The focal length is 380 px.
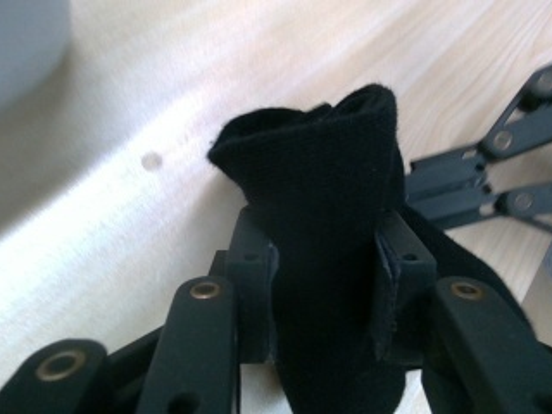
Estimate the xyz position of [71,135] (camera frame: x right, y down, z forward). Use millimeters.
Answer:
(-63, -22, 115)

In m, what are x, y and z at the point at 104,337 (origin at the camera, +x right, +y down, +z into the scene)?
(-0.049, 0.037, 0.107)

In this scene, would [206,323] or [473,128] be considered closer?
[206,323]

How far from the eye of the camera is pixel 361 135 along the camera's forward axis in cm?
7.2

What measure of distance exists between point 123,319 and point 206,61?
93 mm

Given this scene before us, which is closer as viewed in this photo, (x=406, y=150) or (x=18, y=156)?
(x=18, y=156)

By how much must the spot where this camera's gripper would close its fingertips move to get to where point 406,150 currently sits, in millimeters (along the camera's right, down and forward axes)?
(47, -33, 53)

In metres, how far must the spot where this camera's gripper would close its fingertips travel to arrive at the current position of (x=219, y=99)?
0.061

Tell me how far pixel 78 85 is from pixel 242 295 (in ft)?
0.298

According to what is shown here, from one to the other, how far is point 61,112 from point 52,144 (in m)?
0.010

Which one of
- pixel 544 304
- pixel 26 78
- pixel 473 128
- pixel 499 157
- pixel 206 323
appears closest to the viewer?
pixel 206 323

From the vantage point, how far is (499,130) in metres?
0.121

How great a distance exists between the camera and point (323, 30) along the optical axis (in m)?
0.163

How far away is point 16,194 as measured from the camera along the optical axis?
10.6 cm

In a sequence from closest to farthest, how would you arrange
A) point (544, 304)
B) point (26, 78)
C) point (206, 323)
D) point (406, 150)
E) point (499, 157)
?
1. point (206, 323)
2. point (26, 78)
3. point (499, 157)
4. point (406, 150)
5. point (544, 304)

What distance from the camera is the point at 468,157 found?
124 mm

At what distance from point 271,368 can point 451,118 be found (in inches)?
5.64

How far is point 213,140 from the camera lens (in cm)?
13.3

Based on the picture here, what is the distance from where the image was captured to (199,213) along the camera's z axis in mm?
125

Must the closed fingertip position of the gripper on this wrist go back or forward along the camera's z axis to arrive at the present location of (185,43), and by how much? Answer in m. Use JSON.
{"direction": "forward", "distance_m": 0.023}

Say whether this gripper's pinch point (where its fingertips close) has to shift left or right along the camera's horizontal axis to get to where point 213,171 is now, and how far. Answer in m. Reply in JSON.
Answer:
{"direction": "left", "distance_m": 0.032}

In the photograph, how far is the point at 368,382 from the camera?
0.092 meters

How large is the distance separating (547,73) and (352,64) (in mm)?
74

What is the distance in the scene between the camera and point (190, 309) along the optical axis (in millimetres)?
64

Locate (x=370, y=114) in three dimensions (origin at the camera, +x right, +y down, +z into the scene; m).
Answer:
(0.018, -0.018, 0.071)

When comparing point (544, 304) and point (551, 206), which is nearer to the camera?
point (551, 206)

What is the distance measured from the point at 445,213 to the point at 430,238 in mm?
41
